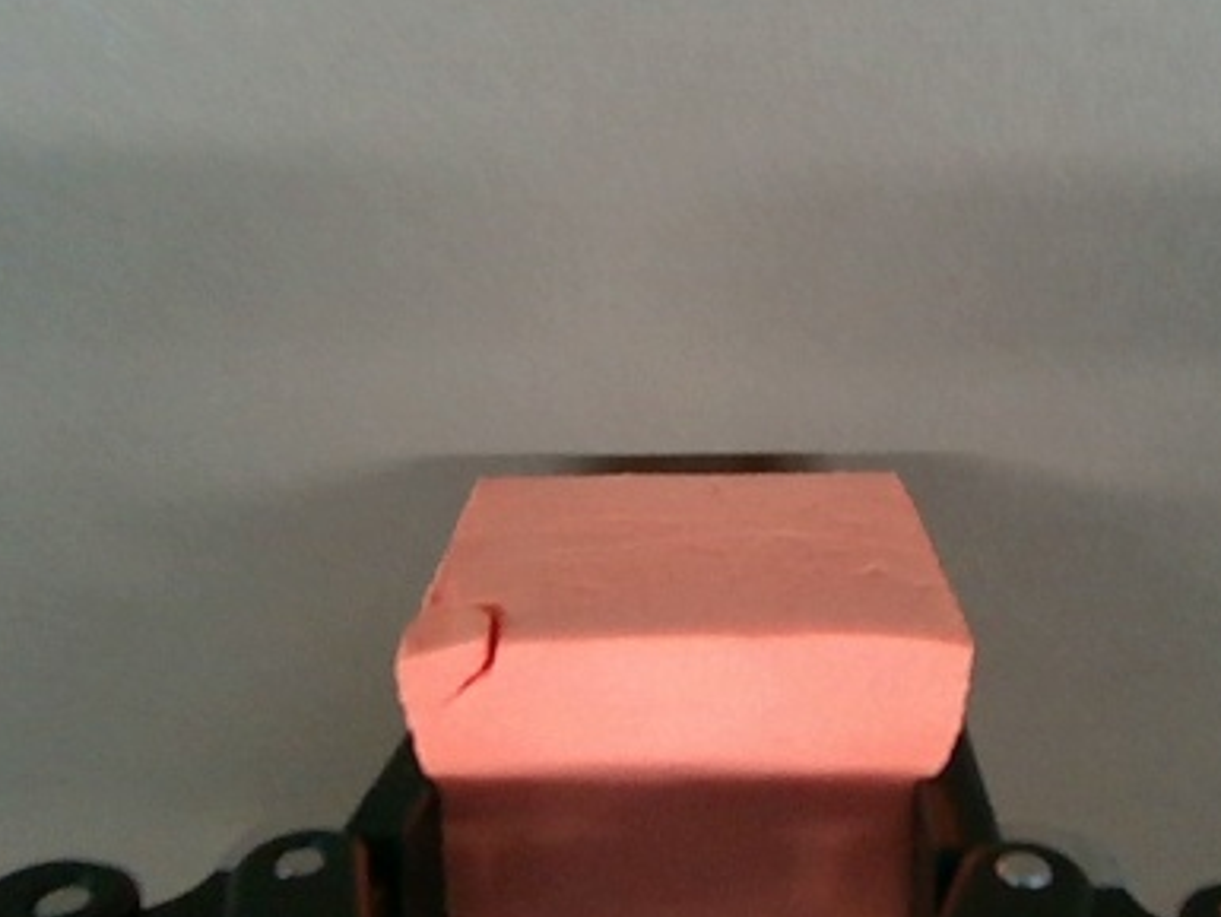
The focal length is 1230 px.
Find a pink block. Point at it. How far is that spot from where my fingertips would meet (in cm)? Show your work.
Where the fingertips would meet: at (694, 795), depth ~ 16.4 cm
Pink block: at (686, 683), depth ~ 13.1 cm
Forward = object depth - fingertip depth = 13.1 - 16.4 = -3.3 cm
Right of the fingertips ~ 0.1 cm
Down from the fingertips ~ -2.5 cm
Straight-line distance = sqrt(forward**2 + right**2 + down**2) = sqrt((-3.3)**2 + 0.1**2 + (-2.5)**2) = 4.1 cm
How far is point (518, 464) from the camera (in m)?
0.206
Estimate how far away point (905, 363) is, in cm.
20.6
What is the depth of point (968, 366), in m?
0.206
